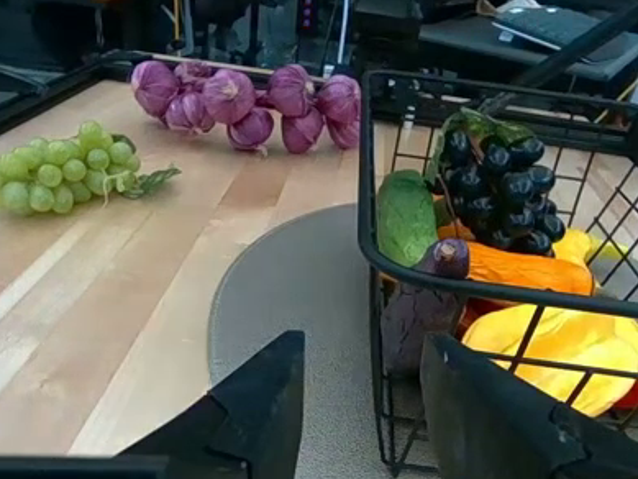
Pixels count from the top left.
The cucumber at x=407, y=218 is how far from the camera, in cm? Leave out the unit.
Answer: 32.3
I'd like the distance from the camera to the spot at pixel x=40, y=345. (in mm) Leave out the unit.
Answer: 304
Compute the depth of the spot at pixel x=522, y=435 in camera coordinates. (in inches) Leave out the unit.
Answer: 2.5
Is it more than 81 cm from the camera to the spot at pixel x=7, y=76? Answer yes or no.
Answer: No.
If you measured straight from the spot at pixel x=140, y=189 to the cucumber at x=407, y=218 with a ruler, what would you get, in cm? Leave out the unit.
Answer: 24.8
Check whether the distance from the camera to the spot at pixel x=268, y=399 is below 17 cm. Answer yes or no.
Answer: Yes.
